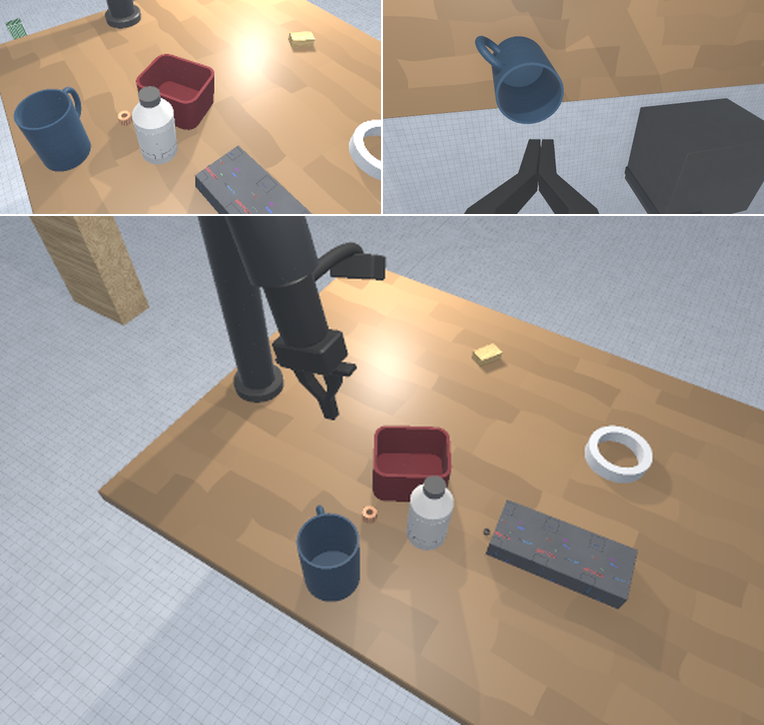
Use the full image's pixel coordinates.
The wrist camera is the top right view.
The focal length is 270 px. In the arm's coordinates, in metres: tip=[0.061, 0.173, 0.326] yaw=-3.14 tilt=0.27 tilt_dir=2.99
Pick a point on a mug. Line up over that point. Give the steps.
Mug: at (524, 84)
Spot straight below the gripper: (501, 24)
Offset right in the image ≈ 0.025 m
Offset up in the image ≈ -0.091 m
Image right, in the arm's axes = (cos(yaw), sin(yaw)) = (cos(-3.14), sin(-3.14)) = (-1.000, -0.002)
Image up, in the arm's axes = (-sin(yaw), cos(yaw)) = (0.002, -1.000)
Move = offset right × image right + offset up × image up = 0.025 × (-1.000, -0.002) + (-0.091) × (0.002, -1.000) = (-0.025, 0.091) m
New position = tip + move = (0.061, 0.173) + (-0.025, 0.091) = (0.036, 0.264) m
Distance to move = √((-0.025)² + 0.091²) = 0.094 m
Lined up already (within 0.02 m)? 0.094 ≥ 0.02, so no
